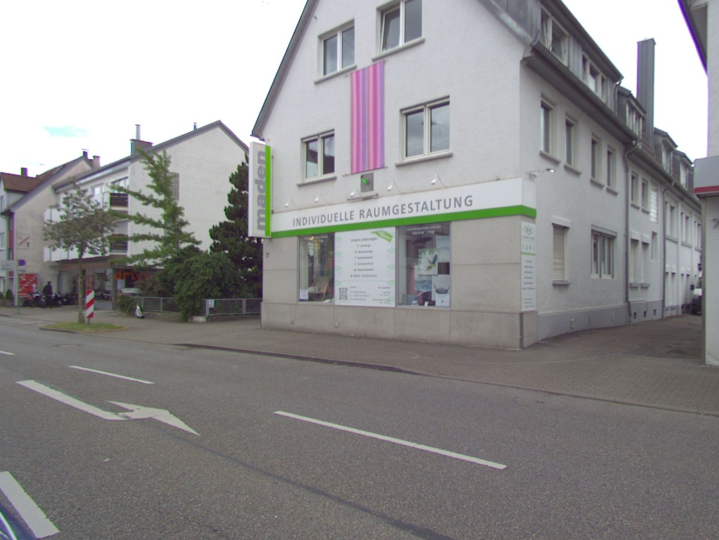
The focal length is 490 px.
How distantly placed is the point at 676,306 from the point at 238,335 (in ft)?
72.4

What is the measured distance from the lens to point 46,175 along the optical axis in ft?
159

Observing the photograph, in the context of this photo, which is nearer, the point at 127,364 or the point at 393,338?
the point at 127,364

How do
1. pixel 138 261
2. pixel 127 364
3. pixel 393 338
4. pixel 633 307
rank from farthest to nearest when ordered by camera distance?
pixel 138 261 → pixel 633 307 → pixel 393 338 → pixel 127 364

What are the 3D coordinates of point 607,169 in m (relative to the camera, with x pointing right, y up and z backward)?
(8.27, 3.25, -15.84)

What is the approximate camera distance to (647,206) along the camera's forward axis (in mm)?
20050

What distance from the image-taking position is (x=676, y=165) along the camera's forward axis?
26524 mm

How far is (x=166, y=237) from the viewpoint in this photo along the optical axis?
32.9 m

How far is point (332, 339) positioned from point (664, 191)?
17.8m

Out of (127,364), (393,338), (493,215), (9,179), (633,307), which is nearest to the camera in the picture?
(127,364)

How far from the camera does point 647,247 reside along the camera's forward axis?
20.1m

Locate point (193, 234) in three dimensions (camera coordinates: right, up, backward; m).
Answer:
(-9.18, 1.92, -27.75)

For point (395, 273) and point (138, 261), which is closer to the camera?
point (395, 273)

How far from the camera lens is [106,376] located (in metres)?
8.76

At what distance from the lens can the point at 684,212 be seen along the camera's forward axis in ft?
89.2

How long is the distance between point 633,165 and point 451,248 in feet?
34.4

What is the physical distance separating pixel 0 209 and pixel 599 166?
46946 mm

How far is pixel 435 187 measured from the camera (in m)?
12.5

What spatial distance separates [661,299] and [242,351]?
1932 centimetres

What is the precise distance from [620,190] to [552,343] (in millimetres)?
8587

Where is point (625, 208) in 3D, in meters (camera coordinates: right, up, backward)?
(9.75, 2.21, -17.35)

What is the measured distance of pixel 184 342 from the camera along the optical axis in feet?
48.3

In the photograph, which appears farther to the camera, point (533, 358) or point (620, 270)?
point (620, 270)
